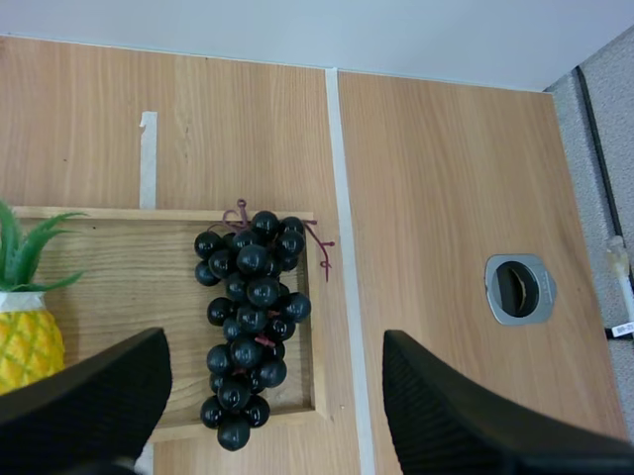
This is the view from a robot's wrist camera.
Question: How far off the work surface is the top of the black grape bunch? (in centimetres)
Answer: approx. 7.0 cm

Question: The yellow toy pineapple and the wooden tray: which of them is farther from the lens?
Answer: the wooden tray

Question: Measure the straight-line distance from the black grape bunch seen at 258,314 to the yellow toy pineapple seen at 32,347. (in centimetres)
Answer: approx. 12.9 cm

